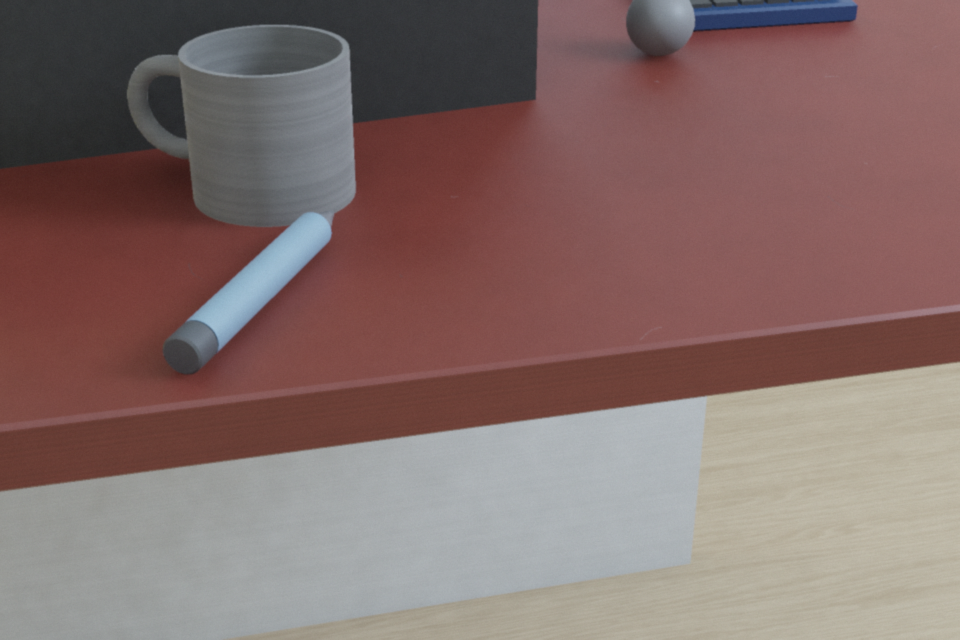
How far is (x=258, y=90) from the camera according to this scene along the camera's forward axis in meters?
0.621

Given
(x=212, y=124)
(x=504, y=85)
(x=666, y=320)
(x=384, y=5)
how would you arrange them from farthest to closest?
(x=504, y=85), (x=384, y=5), (x=212, y=124), (x=666, y=320)

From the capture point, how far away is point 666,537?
1858mm

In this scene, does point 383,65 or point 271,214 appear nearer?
point 271,214

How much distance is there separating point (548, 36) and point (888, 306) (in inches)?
15.96

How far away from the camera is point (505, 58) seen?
792 mm

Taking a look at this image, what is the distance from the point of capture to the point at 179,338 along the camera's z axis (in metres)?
0.526

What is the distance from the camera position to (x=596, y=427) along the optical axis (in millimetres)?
1738

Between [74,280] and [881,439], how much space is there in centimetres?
177.3

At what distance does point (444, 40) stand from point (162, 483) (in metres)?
0.987

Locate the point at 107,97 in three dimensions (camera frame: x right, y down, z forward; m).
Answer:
(-0.198, -0.118, 0.719)

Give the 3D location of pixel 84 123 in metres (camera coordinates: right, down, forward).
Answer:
(-0.211, -0.105, 0.721)

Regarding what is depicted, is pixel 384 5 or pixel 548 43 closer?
pixel 384 5

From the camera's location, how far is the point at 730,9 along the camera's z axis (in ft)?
3.050

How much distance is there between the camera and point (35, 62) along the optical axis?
2.289 ft

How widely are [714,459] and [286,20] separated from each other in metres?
1.504

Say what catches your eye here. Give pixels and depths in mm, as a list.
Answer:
- ball (660, 25): 856 mm

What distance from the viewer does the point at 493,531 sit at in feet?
5.836
